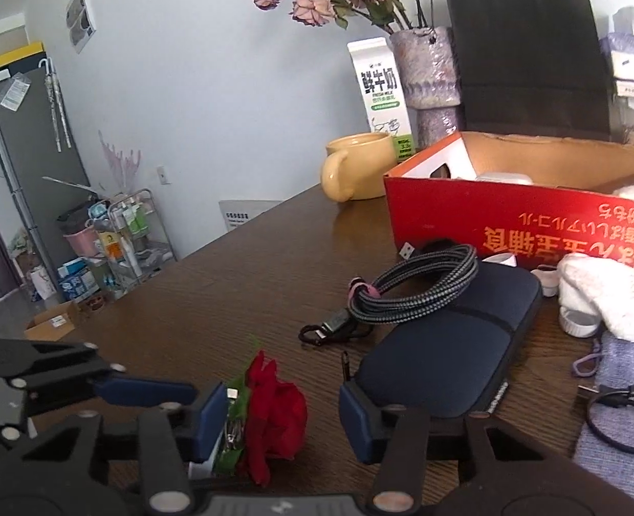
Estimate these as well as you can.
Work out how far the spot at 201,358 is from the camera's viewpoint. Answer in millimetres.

About 262 millimetres from the camera.

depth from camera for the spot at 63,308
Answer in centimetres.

190.1 centimetres, roughly.

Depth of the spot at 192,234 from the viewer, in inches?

64.5 inches or so.

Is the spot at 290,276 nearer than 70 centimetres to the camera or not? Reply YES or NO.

YES

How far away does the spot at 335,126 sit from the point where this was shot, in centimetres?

The depth is 90.9 centimetres.

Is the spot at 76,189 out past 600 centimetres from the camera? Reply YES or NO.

NO

